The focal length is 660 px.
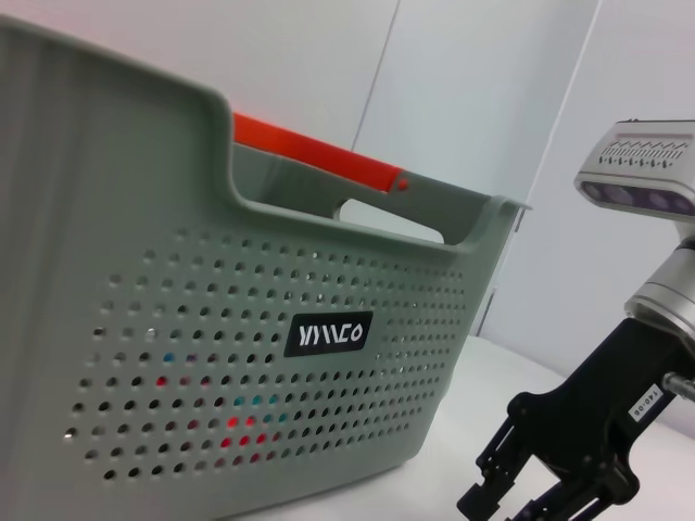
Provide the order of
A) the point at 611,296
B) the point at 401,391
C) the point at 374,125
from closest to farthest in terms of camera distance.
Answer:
the point at 401,391
the point at 374,125
the point at 611,296

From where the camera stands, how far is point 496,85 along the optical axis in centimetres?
79.0

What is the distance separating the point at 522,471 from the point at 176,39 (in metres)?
0.418

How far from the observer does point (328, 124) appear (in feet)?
2.040

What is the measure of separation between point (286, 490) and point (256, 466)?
0.034m

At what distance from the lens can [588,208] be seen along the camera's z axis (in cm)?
89.0

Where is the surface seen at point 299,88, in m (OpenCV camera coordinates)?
(-0.036, -0.155, 0.582)

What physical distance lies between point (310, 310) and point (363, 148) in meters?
0.388

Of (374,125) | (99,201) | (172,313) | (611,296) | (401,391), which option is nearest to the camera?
(99,201)

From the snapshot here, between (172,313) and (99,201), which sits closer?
(99,201)

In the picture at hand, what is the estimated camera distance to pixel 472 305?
426mm

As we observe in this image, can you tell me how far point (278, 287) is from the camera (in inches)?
11.31

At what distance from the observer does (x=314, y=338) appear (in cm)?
31.5

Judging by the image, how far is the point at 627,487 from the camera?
315mm

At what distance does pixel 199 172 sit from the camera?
9.41 inches

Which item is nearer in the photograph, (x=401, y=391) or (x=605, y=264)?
(x=401, y=391)

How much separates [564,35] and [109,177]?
77.8 centimetres

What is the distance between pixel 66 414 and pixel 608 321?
771mm

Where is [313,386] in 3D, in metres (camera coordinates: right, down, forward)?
(-0.014, 0.061, 0.328)

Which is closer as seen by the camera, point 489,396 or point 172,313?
point 172,313

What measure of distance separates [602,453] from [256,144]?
363 millimetres

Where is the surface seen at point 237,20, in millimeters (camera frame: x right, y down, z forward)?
(-80, -190, 516)

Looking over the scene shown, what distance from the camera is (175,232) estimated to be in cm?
24.3
